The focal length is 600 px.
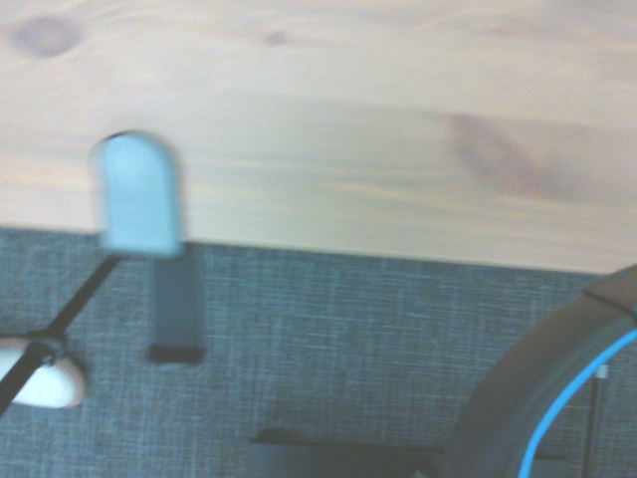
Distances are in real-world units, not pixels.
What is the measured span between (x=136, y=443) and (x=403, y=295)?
584 millimetres

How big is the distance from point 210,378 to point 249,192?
869 millimetres

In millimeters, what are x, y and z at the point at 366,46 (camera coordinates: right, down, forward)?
(27, -106, 342)

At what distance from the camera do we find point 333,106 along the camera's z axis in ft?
1.13

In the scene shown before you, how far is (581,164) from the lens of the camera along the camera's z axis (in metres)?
0.36

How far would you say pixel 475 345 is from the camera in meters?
1.17

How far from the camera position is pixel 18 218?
0.33m

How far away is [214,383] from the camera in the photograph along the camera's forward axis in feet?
3.75

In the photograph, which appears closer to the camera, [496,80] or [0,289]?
[496,80]

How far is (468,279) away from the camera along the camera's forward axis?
1.15 meters

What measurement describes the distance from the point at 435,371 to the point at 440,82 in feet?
2.96

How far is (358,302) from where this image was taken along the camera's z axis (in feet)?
3.74

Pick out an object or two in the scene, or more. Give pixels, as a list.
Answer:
- hook (140, 194)

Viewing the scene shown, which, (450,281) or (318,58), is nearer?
(318,58)

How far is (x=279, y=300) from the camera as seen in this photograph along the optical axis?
113.3 centimetres

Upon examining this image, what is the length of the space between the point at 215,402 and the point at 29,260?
0.43 m

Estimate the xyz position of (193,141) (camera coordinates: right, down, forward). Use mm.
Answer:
(-71, -51, 339)
